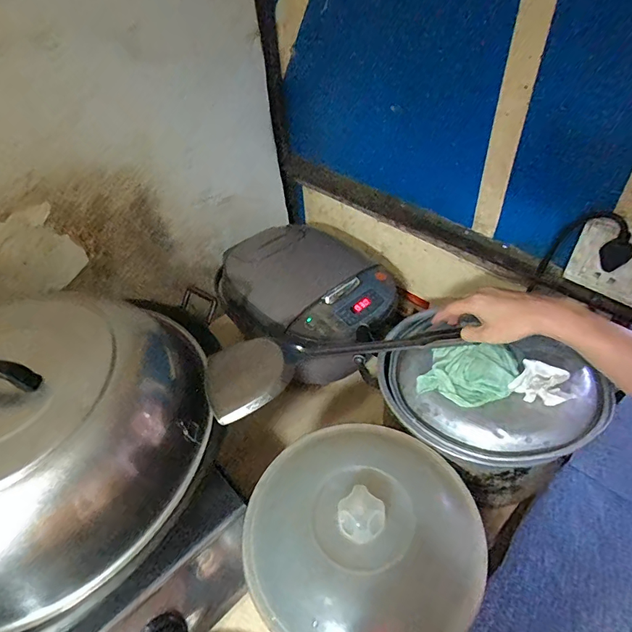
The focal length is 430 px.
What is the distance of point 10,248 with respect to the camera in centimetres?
62.8

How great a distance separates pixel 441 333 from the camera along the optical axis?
55.3 cm

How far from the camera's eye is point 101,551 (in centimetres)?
45.2

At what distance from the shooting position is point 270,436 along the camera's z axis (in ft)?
2.335

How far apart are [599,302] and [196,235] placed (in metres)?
0.675

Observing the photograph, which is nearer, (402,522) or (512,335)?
(402,522)

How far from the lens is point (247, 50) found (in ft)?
2.429

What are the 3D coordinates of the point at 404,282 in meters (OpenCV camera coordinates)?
(0.177, -0.067, 0.846)

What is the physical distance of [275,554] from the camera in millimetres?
420

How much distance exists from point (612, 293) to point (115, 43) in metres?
0.752

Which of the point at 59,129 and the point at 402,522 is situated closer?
the point at 402,522

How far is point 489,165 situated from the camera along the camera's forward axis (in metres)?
0.596

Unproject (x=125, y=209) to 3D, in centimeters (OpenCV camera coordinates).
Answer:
(-32.2, -18.1, 72.0)

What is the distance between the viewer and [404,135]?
65.6 centimetres

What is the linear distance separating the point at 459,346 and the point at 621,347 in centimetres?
17.6

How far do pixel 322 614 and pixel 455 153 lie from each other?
0.598m

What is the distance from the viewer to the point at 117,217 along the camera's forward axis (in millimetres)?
716

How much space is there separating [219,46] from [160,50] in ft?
0.319

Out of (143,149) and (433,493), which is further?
(143,149)

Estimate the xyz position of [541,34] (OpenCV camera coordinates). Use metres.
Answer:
(0.254, -0.318, 0.480)

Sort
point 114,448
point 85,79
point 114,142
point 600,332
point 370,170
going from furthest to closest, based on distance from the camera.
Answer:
point 370,170
point 114,142
point 85,79
point 114,448
point 600,332

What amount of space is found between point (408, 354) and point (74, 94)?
0.591 meters

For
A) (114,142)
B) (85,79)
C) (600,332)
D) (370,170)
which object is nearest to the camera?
(600,332)
